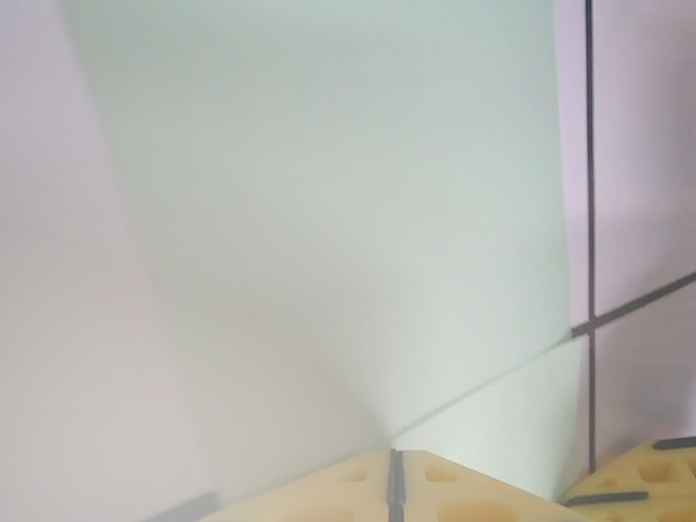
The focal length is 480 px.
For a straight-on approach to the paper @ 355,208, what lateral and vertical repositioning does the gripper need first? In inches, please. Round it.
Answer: Shift it 0 inches to the left and 2 inches up.
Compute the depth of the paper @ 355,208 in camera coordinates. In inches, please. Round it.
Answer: Looks like 3 inches.
